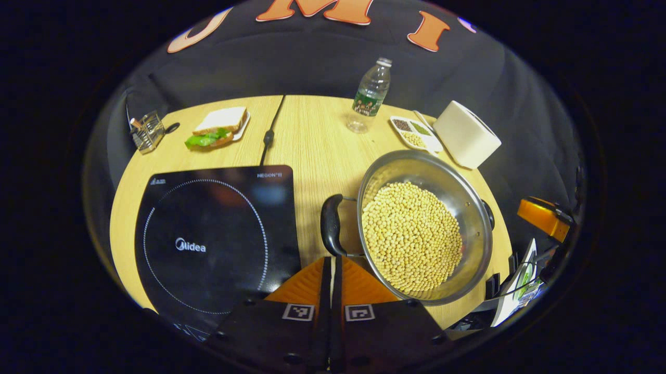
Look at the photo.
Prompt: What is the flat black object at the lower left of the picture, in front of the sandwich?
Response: It is a black induction cooktop.

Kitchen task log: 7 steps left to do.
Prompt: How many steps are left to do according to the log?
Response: There are 7 steps left to do.

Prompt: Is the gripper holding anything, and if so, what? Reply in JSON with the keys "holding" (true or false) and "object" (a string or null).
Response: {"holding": false, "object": null}

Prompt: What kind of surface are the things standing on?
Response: They are on a light wood-coloured tabletop.

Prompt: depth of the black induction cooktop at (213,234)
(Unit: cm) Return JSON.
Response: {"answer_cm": 13.3}

